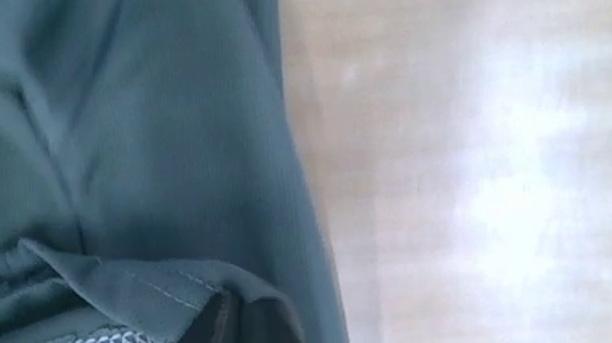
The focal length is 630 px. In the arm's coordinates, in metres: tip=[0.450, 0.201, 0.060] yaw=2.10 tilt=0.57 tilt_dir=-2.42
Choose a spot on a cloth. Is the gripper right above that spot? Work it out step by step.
Cloth: at (15, 150)
Going straight down, the gripper lands at: (252, 268)
Error right in the picture ≈ -0.066 m
Error up in the picture ≈ 0.030 m
Picture right, in the arm's axes = (cos(yaw), sin(yaw)) = (cos(2.10), sin(2.10)) = (-0.505, 0.863)
Picture up, in the arm's axes = (-sin(yaw), cos(yaw)) = (-0.863, -0.505)
Move = error right × picture right + error up × picture up = -0.066 × (-0.505, 0.863) + 0.030 × (-0.863, -0.505) = (0.007, -0.072) m
Target = tip + move = (0.450, 0.201) + (0.007, -0.072) = (0.457, 0.129) m
Length of the move = √(0.007² + (-0.072)²) = 0.072 m
Lined up (within 0.02 m)? 0.072 ≥ 0.02, so no
